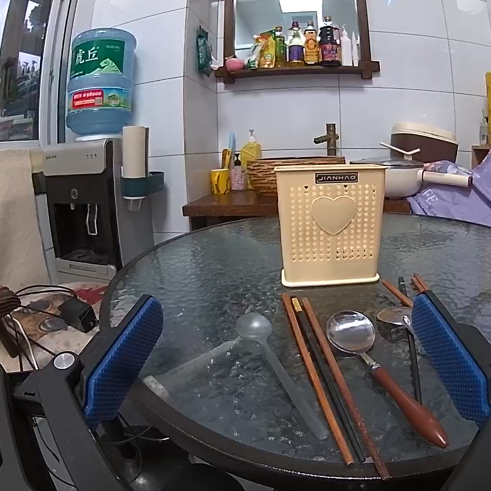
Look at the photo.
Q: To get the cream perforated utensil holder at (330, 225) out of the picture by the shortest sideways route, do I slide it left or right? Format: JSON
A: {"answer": "right"}
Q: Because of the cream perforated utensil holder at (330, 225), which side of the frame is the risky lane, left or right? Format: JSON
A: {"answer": "right"}
